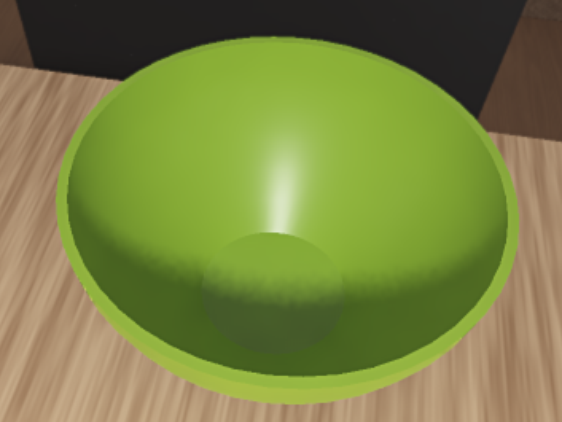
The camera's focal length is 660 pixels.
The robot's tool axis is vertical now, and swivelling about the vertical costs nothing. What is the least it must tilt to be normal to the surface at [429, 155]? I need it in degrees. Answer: Approx. 67°
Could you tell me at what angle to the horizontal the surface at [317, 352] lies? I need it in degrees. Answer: Approx. 43°
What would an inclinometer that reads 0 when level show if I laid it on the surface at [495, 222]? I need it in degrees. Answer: Approx. 81°
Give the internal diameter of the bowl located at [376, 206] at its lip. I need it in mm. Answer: Approx. 188 millimeters
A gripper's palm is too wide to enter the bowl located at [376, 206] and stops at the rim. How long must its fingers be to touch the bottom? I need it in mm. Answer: Approx. 92 millimeters
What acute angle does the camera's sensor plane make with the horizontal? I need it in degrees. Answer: Approx. 39°
